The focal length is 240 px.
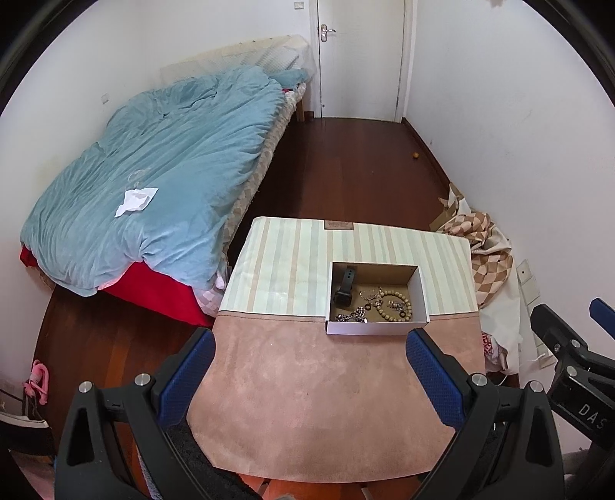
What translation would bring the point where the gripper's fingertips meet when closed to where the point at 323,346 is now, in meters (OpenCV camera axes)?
(0.027, 0.125, 0.290)

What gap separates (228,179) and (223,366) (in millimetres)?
459

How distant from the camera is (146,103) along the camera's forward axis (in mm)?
1222

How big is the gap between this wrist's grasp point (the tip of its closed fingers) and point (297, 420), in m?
0.319

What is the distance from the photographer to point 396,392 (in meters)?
0.359

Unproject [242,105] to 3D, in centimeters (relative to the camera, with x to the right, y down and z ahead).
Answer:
(-32.4, -76.2, 93.7)

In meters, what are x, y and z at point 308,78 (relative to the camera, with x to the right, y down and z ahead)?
(-0.009, -1.616, 1.627)

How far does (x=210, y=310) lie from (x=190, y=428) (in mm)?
358

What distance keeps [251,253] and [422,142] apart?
1.904m

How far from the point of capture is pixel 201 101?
49.14 inches

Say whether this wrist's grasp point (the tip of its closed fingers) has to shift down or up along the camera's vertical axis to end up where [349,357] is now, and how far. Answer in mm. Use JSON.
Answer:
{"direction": "down", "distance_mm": 142}

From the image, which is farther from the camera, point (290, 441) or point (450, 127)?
point (450, 127)

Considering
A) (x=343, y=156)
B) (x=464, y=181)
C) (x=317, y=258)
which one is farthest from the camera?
(x=343, y=156)

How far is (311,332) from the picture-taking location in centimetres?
43.9

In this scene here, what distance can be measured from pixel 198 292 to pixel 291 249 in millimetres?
274

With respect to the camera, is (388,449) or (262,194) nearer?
(388,449)

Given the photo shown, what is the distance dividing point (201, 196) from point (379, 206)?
1.062 meters

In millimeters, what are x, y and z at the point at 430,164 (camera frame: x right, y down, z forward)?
(977, -775, 1604)

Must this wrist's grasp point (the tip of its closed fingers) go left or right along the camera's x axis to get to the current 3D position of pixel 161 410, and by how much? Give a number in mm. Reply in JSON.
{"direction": "left", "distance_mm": 50}

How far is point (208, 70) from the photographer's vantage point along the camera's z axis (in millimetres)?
1466

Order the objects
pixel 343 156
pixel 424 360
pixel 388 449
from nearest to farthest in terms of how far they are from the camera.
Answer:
pixel 424 360 → pixel 388 449 → pixel 343 156

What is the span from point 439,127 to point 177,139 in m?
1.708

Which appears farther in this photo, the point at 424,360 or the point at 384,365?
the point at 384,365

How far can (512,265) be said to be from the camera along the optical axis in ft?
2.357

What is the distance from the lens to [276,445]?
311 millimetres

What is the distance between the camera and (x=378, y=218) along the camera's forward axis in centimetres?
125.5

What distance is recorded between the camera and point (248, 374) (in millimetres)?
391
